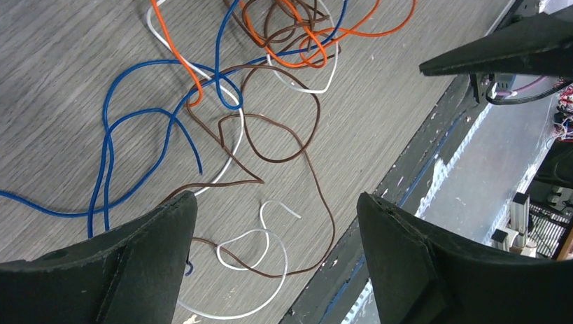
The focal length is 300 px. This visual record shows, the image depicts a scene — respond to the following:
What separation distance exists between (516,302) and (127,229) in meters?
0.101

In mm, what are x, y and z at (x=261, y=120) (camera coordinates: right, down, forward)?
(-18, -30, 221)

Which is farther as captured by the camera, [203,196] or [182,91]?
[203,196]

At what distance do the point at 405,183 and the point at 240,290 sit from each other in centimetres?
24.2

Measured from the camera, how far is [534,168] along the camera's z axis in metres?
0.780

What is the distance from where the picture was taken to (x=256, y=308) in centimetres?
27.5

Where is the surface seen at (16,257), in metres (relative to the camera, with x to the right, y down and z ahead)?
(-0.137, 0.048, 0.152)

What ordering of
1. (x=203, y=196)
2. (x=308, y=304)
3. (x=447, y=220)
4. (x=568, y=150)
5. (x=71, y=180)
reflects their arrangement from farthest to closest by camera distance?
(x=568, y=150) > (x=447, y=220) > (x=308, y=304) > (x=203, y=196) > (x=71, y=180)

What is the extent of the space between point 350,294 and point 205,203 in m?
0.246

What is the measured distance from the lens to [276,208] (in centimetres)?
25.4

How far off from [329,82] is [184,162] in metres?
0.135

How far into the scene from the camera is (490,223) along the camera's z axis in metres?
0.666

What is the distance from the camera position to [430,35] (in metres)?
0.324

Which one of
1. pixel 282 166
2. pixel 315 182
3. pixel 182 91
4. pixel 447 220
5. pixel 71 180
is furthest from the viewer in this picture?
pixel 447 220

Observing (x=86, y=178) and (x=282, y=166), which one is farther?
(x=282, y=166)

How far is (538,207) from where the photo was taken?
7.821ft

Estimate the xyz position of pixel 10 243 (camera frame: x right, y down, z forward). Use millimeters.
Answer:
(-137, 40, 149)

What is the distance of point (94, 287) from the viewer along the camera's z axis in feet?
0.216

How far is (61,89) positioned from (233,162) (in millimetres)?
107

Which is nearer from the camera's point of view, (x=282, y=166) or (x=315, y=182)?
(x=282, y=166)

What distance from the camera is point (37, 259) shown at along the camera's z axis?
0.225 ft

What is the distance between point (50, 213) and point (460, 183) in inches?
20.83

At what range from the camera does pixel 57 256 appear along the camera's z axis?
0.237ft
